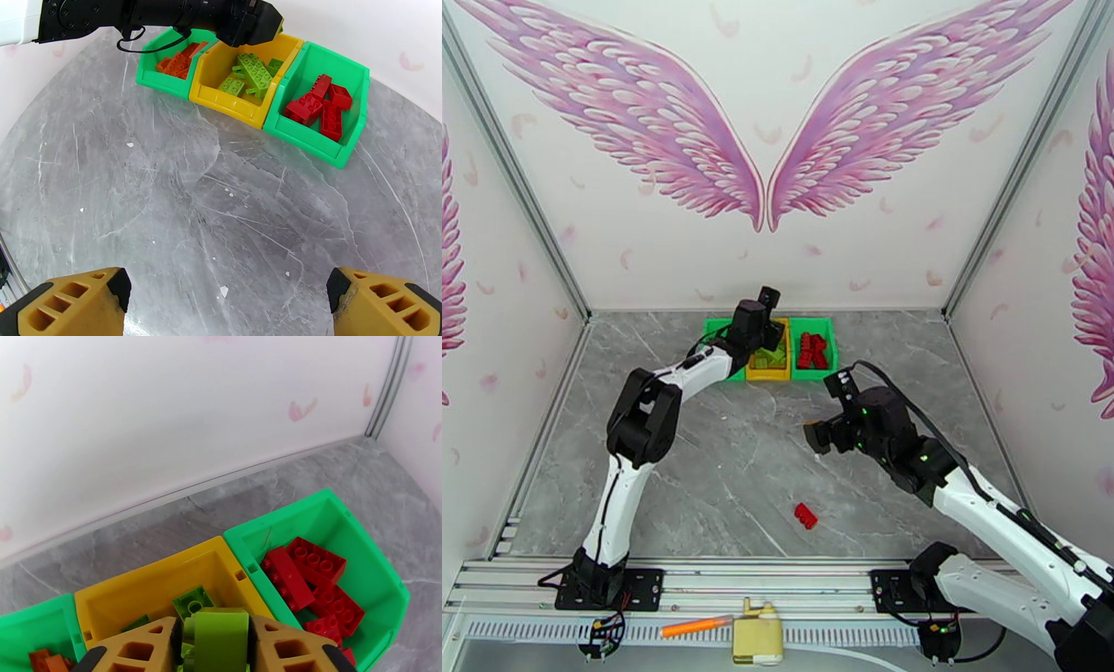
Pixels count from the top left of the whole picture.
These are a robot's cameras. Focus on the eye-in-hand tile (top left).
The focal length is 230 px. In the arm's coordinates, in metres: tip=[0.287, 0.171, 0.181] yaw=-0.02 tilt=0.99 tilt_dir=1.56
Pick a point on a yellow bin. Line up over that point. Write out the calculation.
Yellow bin: pixel (226, 105)
Going straight down, the gripper lands at: (233, 286)
Gap right in the image ≈ -0.006 m
Gap up in the image ≈ 0.230 m
Image right, in the arm's axes = (cos(yaw), sin(yaw)) = (cos(-0.02), sin(-0.02)) = (1.000, -0.020)
Image up, in the arm's axes = (-sin(yaw), cos(yaw)) = (0.020, 1.000)
Move = gap right × image right + gap up × image up = -0.006 × (1.000, -0.020) + 0.230 × (0.020, 1.000) = (-0.001, 0.230) m
New position = tip + move = (0.287, 0.171) + (-0.001, 0.230) = (0.286, 0.401) m
Length of the move = √((-0.001)² + 0.230²) = 0.230 m
Lined up already (within 0.02 m)? 0.230 ≥ 0.02, so no
